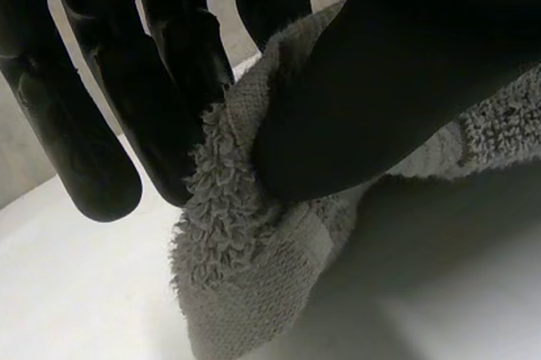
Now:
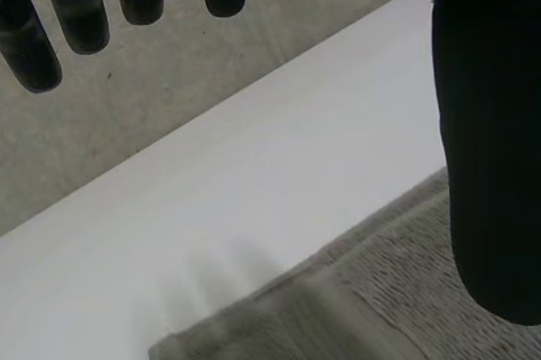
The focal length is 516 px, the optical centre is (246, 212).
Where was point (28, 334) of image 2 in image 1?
[85, 235]
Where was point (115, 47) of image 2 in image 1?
out of view
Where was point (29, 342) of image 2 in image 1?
[86, 240]
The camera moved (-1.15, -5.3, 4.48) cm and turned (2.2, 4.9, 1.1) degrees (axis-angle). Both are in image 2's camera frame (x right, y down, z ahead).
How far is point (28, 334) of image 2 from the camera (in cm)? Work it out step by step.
Same point in image 1: (85, 235)
Lens distortion: small
With the camera's turn undone = (85, 235) rotated by (-2.2, -4.9, -1.1) degrees = (35, 260)
Parallax in y = 260 - 334 = -74 px
Pixels from centre = 260 - 212 = 48 px
Depth = (focal length * move down - pixels from centre * move ahead) / parallax = (516 * (-5.3) - 48 * 4.48) / (-74) = (-2734.8 - 215.04) / (-74) = -2949.84 / (-74) = 39.9 cm
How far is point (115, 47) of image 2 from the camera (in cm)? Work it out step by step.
Same point in image 1: out of view, so can't triangulate
Estimated depth ~ 62.1 cm
